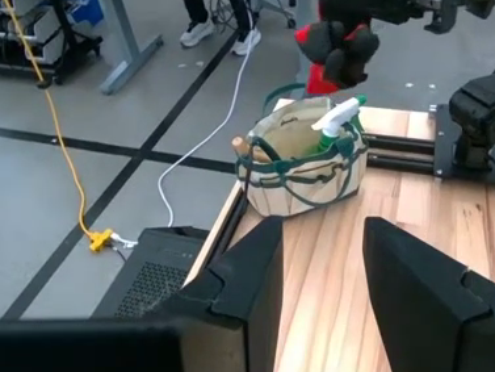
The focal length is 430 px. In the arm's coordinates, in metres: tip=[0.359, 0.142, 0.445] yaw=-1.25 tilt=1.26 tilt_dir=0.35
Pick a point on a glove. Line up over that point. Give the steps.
Glove: at (338, 41)
Where the gripper would land: below the image
Gap right in the image ≈ 0.035 m
Gap up in the image ≈ 0.358 m
Image right, in the arm's axes = (cos(yaw), sin(yaw)) = (cos(-1.25), sin(-1.25)) = (0.315, -0.949)
Image up, in the arm's axes = (-sin(yaw), cos(yaw)) = (0.949, 0.315)
Move = gap right · image right + gap up · image up = 0.035 · (0.315, -0.949) + 0.358 · (0.949, 0.315) = (0.351, 0.080) m
New position = tip + move = (0.359, 0.142) + (0.351, 0.080) = (0.710, 0.222) m
Length of the move = √(0.351² + 0.080²) = 0.360 m
Already lined up (within 0.02 m)? 0.360 ≥ 0.02, so no
